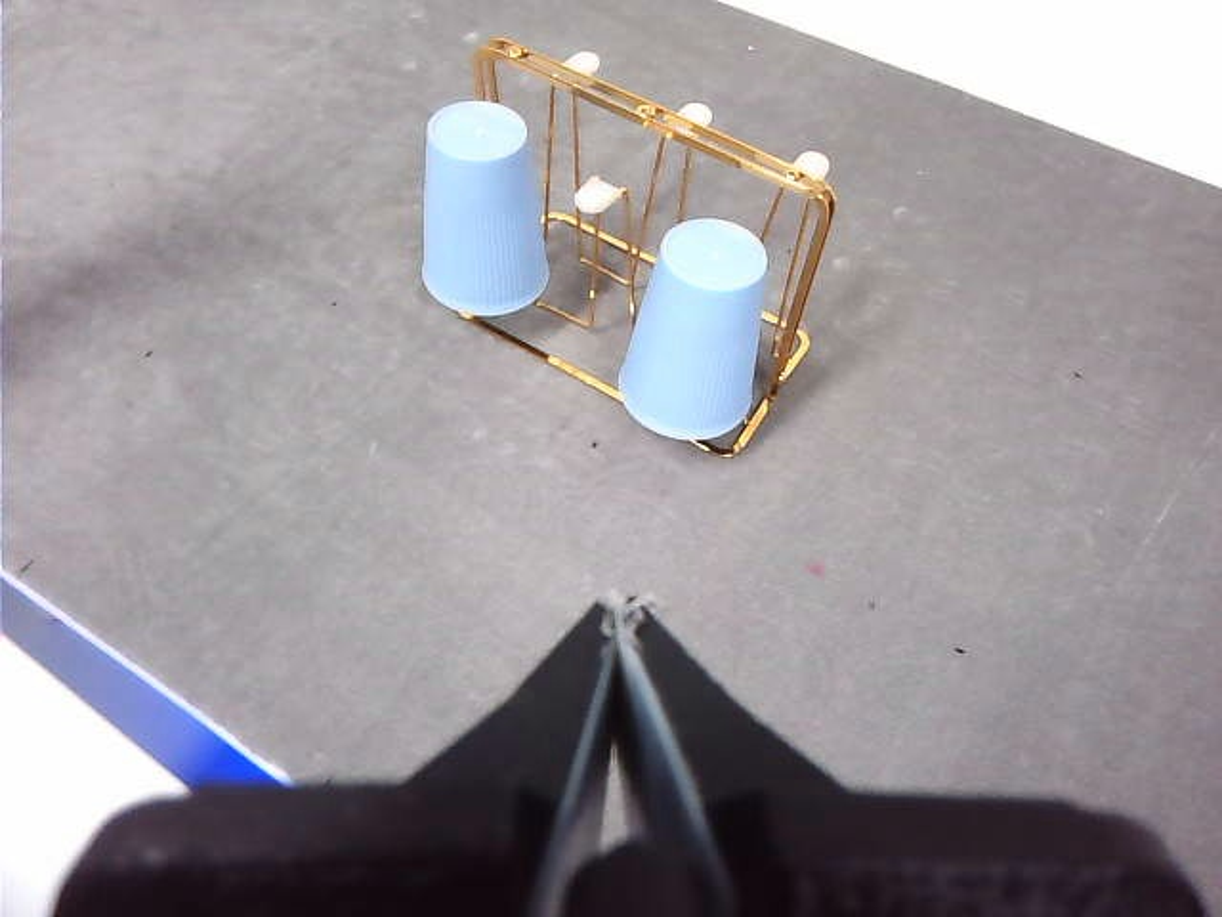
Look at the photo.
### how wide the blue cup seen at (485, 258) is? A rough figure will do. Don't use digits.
Six centimetres.

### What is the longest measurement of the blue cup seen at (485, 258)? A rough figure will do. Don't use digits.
Twelve centimetres.

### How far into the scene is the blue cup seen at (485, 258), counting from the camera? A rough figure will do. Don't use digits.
Forty-nine centimetres.

